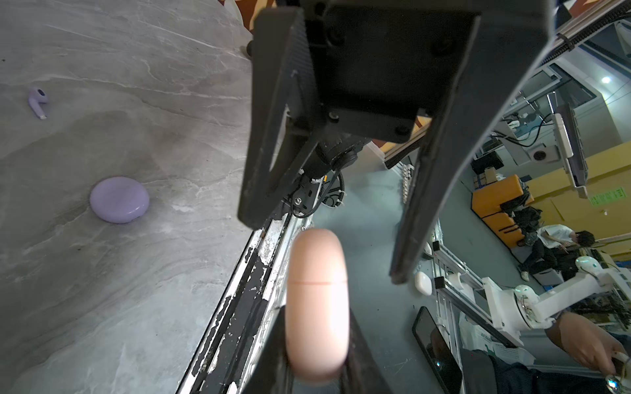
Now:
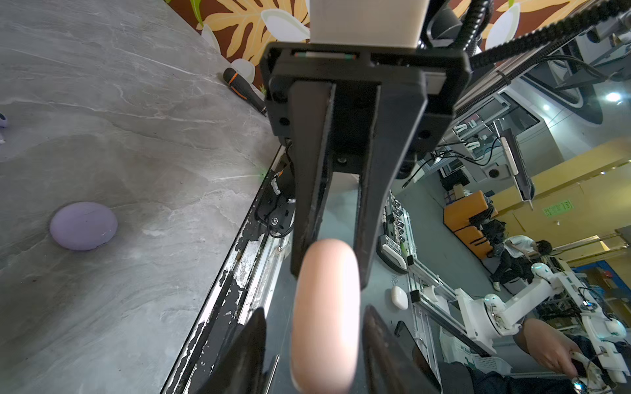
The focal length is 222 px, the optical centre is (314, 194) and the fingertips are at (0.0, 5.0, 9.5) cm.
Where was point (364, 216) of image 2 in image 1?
[422, 195]
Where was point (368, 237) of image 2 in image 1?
[423, 221]
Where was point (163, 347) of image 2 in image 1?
[194, 316]
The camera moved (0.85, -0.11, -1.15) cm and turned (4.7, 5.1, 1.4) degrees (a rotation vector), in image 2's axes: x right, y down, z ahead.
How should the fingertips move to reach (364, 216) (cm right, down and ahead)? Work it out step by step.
Match in image 1: (422, 195)
Lens distortion: small
Corrected for the turn = (422, 195) rotated by (-4.7, -5.1, -1.4) degrees = (399, 211)
Parallax in x = 399 - 364 = 35 px
Pixels from centre = 399 - 314 = 85 px
Depth = (focal length * move right - pixels from centre * move ahead) / parallax = (222 * 0.85 - 85 * (-1.15)) / 35 = (188.7 - (-97.75)) / 35 = 286.45 / 35 = 8.2 cm
Right of the camera = (x - centre x) * depth / focal length = (364 - 314) * 8.2 / 222 = 1.8 cm
Down from the camera = (y - centre y) * depth / focal length = (216 - 194) * 8.2 / 222 = 0.8 cm
From the fingertips = (right, down, depth) - fingertips = (1.8, 0.8, 8.2) - (0.0, 5.0, 9.5) = (1.8, -4.2, -1.3) cm
Between the fingers? no
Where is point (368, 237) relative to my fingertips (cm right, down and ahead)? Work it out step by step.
Match in image 1: (423, 221)
Lens distortion: small
Corrected for the turn = (423, 221) rotated by (-4.7, -5.1, -1.4) degrees = (401, 236)
Parallax in x = 401 - 368 = 33 px
Pixels from centre = 401 - 314 = 87 px
Depth = (focal length * move right - pixels from centre * move ahead) / parallax = (222 * 0.85 - 87 * (-1.15)) / 33 = (188.7 - (-100.05)) / 33 = 288.75 / 33 = 8.8 cm
Right of the camera = (x - centre x) * depth / focal length = (368 - 314) * 8.8 / 222 = 2.1 cm
Down from the camera = (y - centre y) * depth / focal length = (237 - 194) * 8.8 / 222 = 1.7 cm
From the fingertips = (right, down, depth) - fingertips = (2.1, 1.7, 8.8) - (0.0, 5.0, 9.5) = (2.1, -3.3, -0.7) cm
Between the fingers? no
